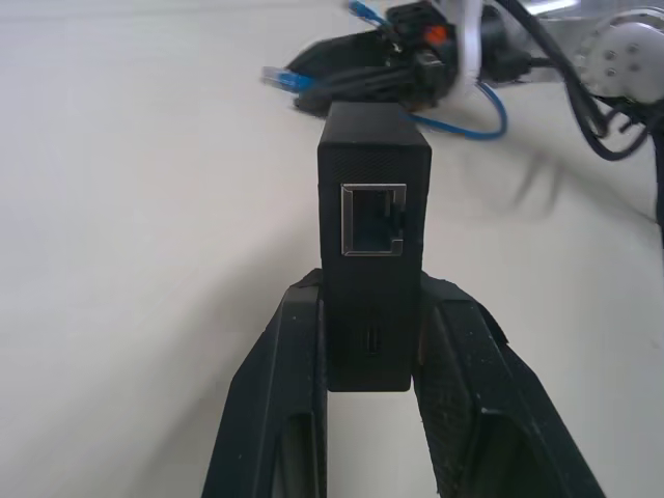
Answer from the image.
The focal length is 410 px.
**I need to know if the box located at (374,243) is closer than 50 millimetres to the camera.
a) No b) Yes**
a

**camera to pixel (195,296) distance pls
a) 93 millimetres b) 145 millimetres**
b

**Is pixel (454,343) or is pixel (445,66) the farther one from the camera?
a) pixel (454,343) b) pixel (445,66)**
b

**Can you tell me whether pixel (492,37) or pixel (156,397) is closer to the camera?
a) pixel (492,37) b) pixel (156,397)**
b

